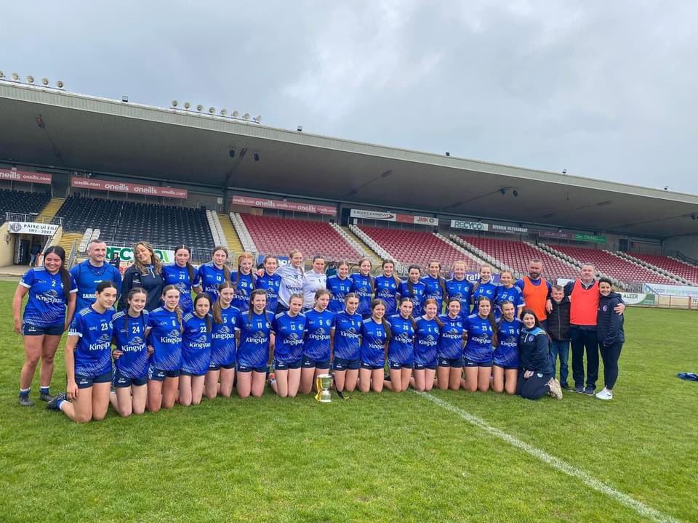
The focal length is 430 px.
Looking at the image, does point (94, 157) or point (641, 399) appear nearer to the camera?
point (641, 399)

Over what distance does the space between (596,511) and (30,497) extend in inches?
147

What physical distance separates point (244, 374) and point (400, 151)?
17.2 meters

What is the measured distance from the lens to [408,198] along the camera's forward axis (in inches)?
1208

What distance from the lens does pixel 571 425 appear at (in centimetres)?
470

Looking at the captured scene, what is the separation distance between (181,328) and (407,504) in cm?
294

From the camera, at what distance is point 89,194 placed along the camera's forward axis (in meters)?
26.5

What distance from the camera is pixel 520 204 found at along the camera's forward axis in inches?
1173

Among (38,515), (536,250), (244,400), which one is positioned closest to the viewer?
(38,515)

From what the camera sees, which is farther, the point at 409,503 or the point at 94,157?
the point at 94,157

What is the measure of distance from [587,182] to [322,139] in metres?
14.5

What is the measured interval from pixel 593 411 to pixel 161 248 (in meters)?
20.7

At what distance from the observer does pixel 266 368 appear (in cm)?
519

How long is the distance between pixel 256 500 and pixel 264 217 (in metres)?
27.6

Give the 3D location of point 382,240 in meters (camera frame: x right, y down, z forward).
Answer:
(2.37, -1.45, 30.08)

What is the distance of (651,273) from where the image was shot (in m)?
34.0

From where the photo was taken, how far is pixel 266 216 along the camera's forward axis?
98.4 feet

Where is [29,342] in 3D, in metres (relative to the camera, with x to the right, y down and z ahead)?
(-3.18, 0.81, 4.27)

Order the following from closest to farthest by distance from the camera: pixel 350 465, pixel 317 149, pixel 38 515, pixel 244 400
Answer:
1. pixel 38 515
2. pixel 350 465
3. pixel 244 400
4. pixel 317 149

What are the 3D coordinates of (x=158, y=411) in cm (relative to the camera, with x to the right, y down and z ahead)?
(-196, 154, 441)

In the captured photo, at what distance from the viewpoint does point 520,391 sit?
5.79 m

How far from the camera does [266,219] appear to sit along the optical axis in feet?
95.6
